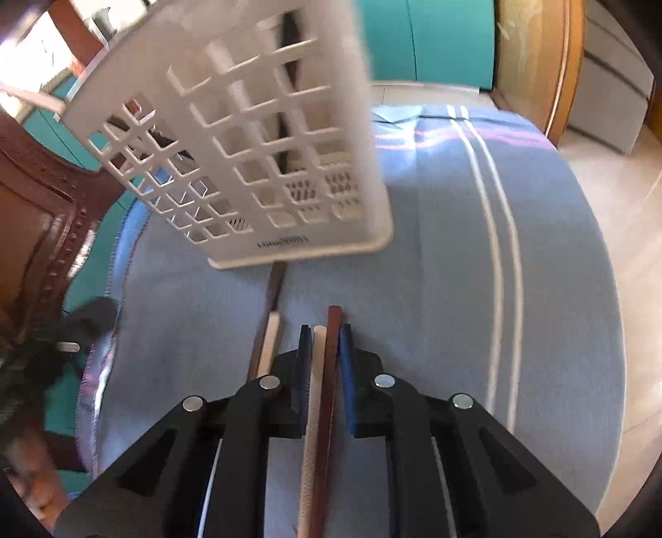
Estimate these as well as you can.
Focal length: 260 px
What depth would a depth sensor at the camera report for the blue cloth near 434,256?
13.4 cm

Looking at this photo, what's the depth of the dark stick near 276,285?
15.1 cm

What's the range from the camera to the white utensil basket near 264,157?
9.3 cm

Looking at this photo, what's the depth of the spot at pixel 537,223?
12.2 cm

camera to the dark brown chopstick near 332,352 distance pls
11.9 cm

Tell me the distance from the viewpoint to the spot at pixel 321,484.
9.1 cm

